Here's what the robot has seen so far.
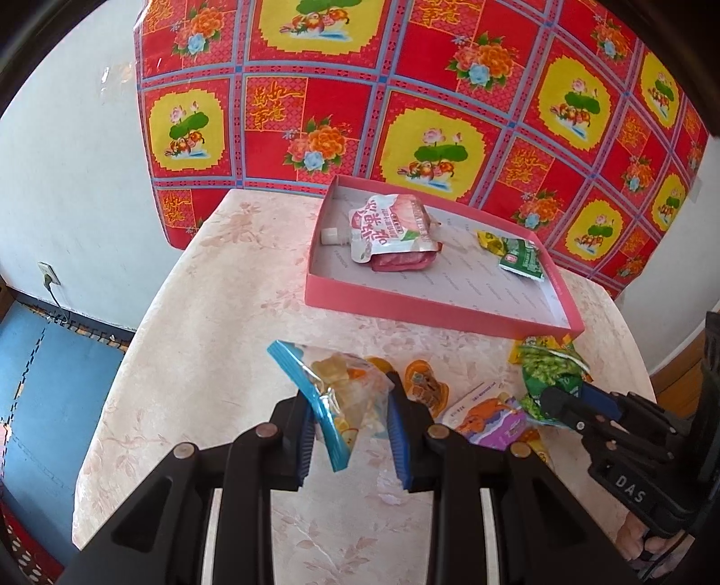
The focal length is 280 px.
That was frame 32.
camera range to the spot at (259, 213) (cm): 27
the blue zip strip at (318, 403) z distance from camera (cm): 9
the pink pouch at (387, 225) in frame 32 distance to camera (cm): 23
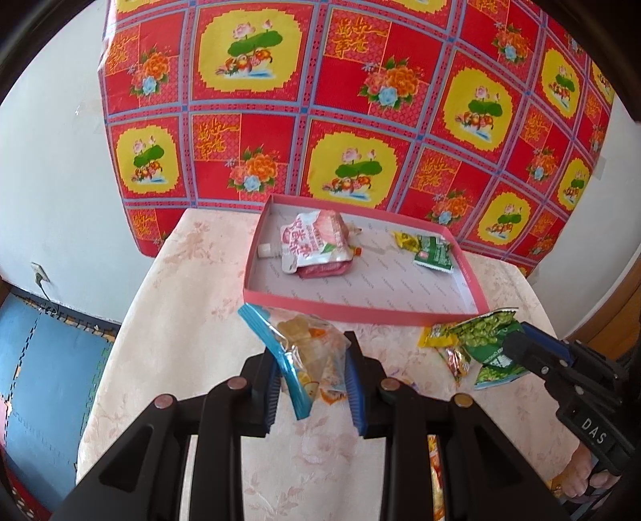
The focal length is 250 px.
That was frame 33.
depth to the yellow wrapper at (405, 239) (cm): 32
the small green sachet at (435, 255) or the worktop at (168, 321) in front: worktop
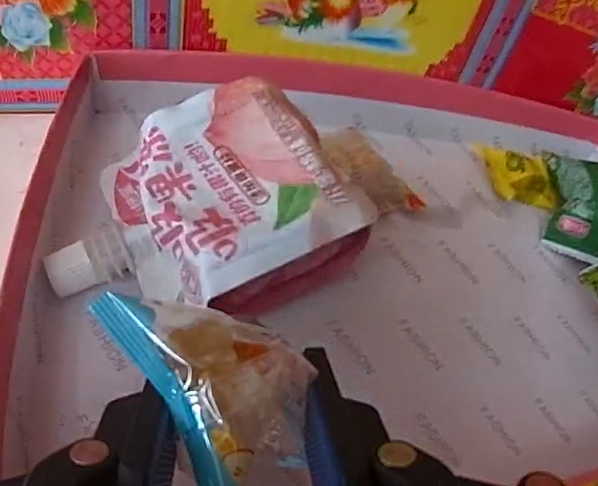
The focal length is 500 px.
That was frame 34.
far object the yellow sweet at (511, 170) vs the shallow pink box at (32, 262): yellow sweet
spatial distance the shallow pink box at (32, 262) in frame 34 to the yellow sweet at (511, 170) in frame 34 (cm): 20
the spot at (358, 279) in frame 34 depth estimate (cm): 18
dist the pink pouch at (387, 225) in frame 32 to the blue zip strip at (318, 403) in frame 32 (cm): 19
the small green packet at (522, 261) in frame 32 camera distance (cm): 26
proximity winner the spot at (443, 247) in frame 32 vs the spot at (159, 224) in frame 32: spot at (443, 247) in frame 32
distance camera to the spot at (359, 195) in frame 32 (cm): 30
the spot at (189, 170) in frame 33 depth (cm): 28
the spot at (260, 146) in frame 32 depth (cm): 26
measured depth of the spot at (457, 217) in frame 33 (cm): 34
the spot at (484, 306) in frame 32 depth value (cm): 24
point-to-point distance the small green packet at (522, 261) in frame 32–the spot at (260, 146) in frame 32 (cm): 32
